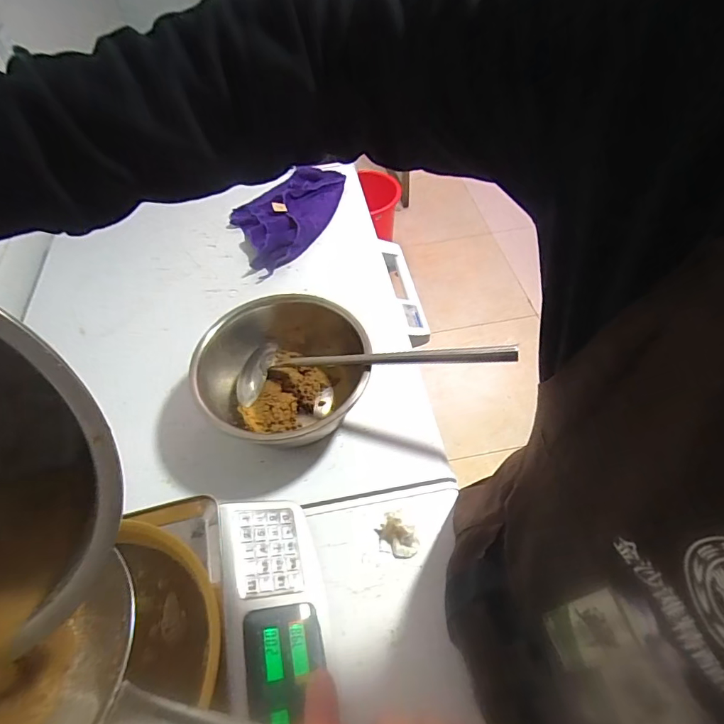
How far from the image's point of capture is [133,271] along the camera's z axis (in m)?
1.04

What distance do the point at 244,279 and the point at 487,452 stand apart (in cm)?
111.7

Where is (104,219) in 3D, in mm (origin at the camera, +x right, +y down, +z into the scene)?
(-160, -89, 288)

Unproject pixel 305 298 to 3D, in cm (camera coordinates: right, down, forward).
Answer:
(-10.3, -11.6, 84.7)

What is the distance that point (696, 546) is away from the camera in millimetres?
223

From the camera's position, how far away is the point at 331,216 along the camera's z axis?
3.845 ft

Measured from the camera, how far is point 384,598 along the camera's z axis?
2.118ft

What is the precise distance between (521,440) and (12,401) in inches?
63.78

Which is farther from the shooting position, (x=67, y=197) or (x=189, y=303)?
(x=189, y=303)

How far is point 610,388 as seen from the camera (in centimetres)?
26.1

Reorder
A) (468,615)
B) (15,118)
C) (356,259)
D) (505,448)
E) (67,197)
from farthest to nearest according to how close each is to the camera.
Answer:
(505,448) → (356,259) → (468,615) → (67,197) → (15,118)

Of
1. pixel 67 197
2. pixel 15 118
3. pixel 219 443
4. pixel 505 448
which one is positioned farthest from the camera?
pixel 505 448

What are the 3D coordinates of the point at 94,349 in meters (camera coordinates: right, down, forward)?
(-0.539, -0.025, 0.932)

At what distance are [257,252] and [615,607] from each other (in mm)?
956

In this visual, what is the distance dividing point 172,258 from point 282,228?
0.27 m

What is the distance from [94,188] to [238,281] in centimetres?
78.8

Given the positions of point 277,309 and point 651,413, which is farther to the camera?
point 277,309

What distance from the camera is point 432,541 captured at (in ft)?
2.27

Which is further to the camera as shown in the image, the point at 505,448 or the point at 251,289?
the point at 505,448

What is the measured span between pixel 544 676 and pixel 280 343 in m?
0.70

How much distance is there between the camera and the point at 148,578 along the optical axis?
473mm

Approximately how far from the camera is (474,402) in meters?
1.81

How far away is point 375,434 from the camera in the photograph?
2.613 feet
